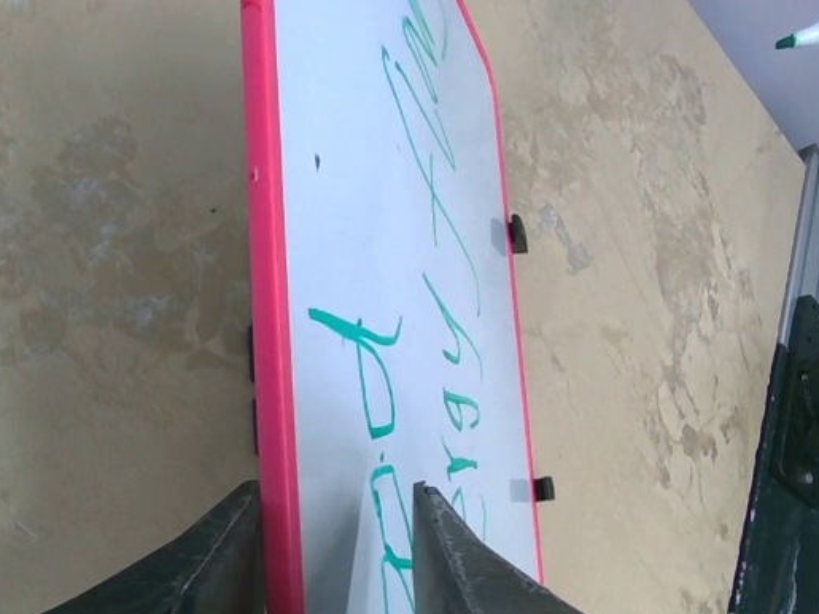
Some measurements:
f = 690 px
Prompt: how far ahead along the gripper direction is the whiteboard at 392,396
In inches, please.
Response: 1.7 inches

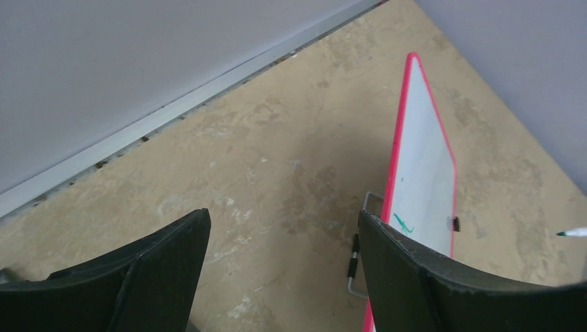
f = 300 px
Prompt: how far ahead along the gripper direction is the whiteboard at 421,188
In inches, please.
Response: 4.7 inches

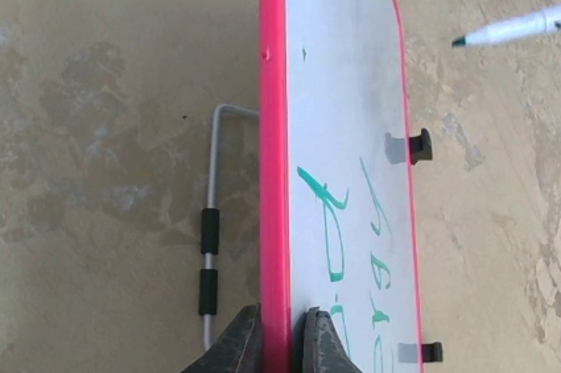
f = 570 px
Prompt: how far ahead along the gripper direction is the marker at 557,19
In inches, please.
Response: 4.6 inches

